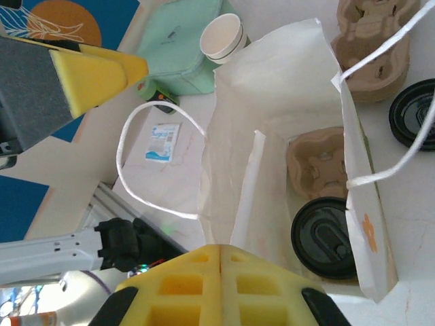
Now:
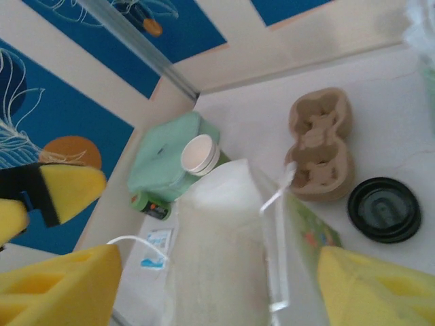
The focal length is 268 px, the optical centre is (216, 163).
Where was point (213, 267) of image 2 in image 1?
[243, 154]
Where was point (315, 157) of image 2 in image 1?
[361, 52]
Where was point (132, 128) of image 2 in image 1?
[138, 3]
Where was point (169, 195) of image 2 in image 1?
[179, 87]
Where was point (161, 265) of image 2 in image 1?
[167, 158]
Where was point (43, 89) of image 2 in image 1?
out of view
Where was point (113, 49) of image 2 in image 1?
out of view
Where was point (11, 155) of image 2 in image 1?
out of view
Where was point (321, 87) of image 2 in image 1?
out of view
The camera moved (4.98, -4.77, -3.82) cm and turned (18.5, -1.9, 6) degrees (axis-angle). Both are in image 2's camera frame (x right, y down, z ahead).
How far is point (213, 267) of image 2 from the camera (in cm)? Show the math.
In image 1: (243, 154)
Lens distortion: small
Corrected for the turn = (243, 154) rotated by (-18.5, 1.9, -6) degrees = (257, 239)
Disparity in x = 257 - 213 = 44 px
Pixels from centre = 257 - 216 = 41 px
Depth = (focal length · move right - pixels from centre · move ahead) / disparity = (268 · 4.98 - 41 · (-3.82)) / 44 = (1334.64 - (-156.62)) / 44 = 1491.26 / 44 = 33.9 cm
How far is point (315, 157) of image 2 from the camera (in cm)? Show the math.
In image 1: (361, 52)
Lens distortion: small
Corrected for the turn = (361, 52) rotated by (-18.5, 1.9, -6) degrees = (353, 129)
Disparity in x = 353 - 315 = 38 px
Pixels from centre = 353 - 216 = 137 px
Depth = (focal length · move right - pixels from centre · move ahead) / disparity = (268 · 4.98 - 137 · (-3.82)) / 38 = (1334.64 - (-523.34)) / 38 = 1857.98 / 38 = 48.9 cm
